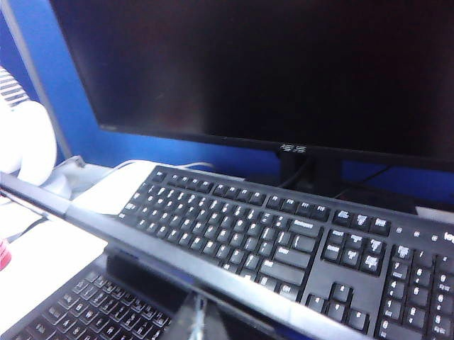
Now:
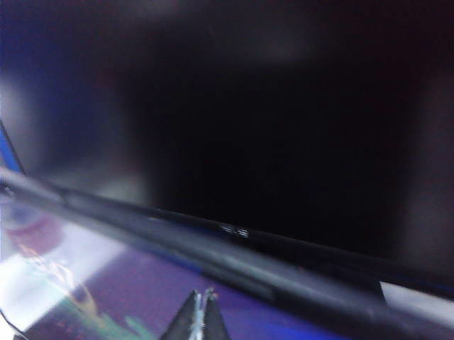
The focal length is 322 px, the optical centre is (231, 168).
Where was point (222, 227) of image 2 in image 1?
[283, 146]
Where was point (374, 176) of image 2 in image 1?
[422, 81]
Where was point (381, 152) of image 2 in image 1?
[429, 58]
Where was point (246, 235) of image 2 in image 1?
[302, 150]
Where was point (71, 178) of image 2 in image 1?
[143, 117]
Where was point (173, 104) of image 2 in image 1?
[247, 35]
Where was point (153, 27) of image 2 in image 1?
out of view
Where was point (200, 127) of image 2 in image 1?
[269, 54]
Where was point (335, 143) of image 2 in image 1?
[390, 54]
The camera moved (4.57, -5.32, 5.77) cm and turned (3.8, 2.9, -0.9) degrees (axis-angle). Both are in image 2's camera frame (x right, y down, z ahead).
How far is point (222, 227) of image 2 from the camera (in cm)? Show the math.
Match in image 1: (283, 146)
Lens distortion: small
With the camera's turn undone = (283, 146) rotated by (-3.8, -2.9, 0.9) degrees = (266, 168)
Disparity in y = 168 - 227 = -59 px
Pixels from centre = 168 - 168 = 0 px
Depth = (focal length * move down - pixels from centre * move ahead) / disparity = (322 * (-5.32) - 0 * 5.77) / (-59) = (-1713.04 - 0) / (-59) = -1713.04 / (-59) = 29.0 cm
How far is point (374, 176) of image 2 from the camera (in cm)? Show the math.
Match in image 1: (422, 81)
Lens distortion: small
With the camera's turn undone = (422, 81) rotated by (-3.8, -2.9, 0.9) degrees = (399, 108)
Disparity in y = 108 - 176 = -68 px
Pixels from centre = 108 - 168 = -60 px
Depth = (focal length * move down - pixels from centre * move ahead) / disparity = (322 * (-5.32) - (-60) * 5.77) / (-68) = (-1713.04 - (-346.2)) / (-68) = -1366.84 / (-68) = 20.1 cm
